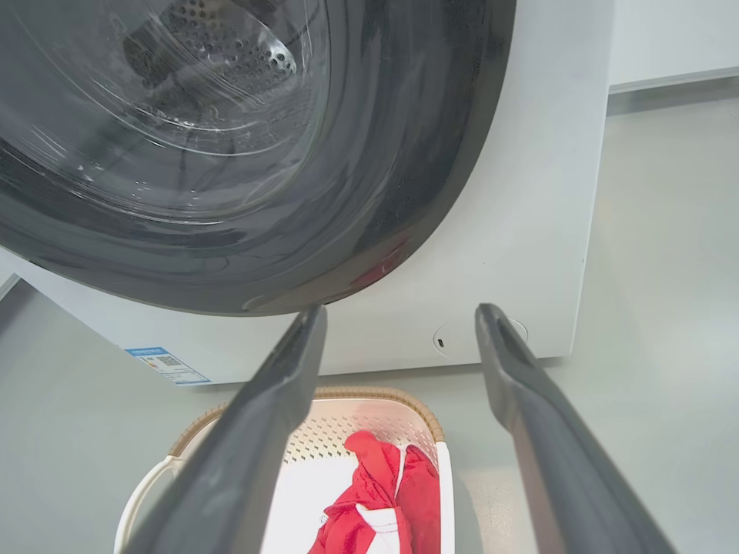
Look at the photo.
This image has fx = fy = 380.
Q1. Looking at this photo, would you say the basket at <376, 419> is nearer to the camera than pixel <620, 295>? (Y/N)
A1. Y.

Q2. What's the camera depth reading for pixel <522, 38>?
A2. 23.8 centimetres.

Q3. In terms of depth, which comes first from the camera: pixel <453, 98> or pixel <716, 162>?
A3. Pixel <453, 98>.

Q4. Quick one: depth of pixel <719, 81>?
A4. 79.3 centimetres.

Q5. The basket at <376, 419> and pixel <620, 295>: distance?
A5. 38.3 centimetres.

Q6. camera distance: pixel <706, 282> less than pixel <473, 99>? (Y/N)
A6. N.

